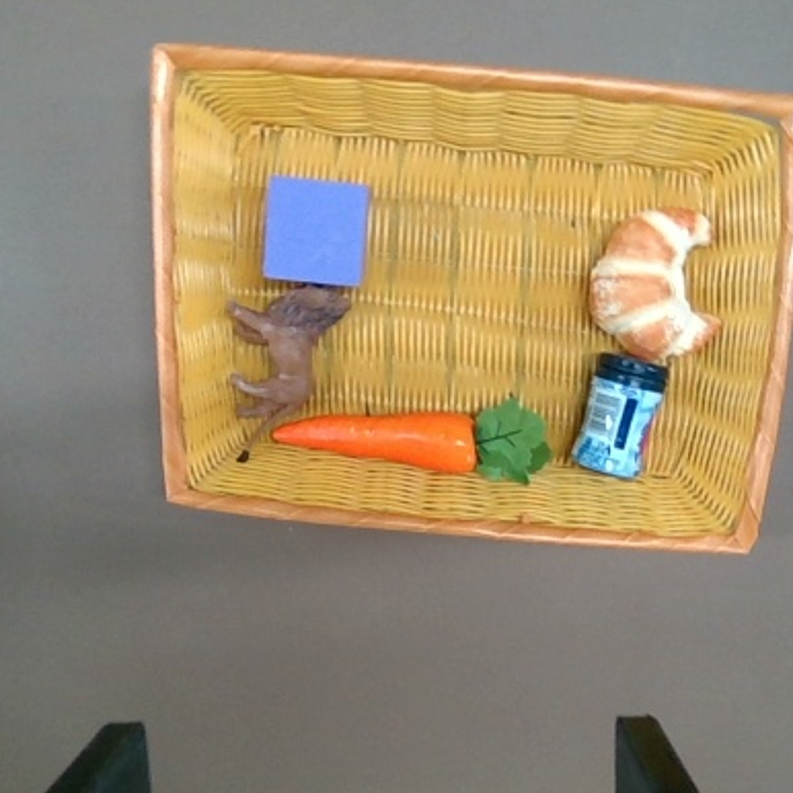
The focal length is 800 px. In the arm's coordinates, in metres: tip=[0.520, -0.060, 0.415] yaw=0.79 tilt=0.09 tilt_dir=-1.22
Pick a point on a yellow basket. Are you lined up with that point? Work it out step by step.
Yellow basket: pixel (475, 72)
Going straight down, the gripper lands at: (438, 413)
Error right in the picture ~ 0.026 m
Error up in the picture ~ 0.209 m
Picture right, in the arm's axes = (cos(yaw), sin(yaw)) = (cos(0.79), sin(0.79)) = (0.704, 0.710)
Picture up, in the arm's axes = (-sin(yaw), cos(yaw)) = (-0.710, 0.704)
Move = error right * picture right + error up * picture up = 0.026 * (0.704, 0.710) + 0.209 * (-0.710, 0.704) = (-0.130, 0.166) m
Goal = tip + move = (0.520, -0.060) + (-0.130, 0.166) = (0.390, 0.106) m
Length of the move = sqrt((-0.130)**2 + 0.166**2) = 0.211 m
Lined up (within 0.02 m)? 0.211 >= 0.02, so no
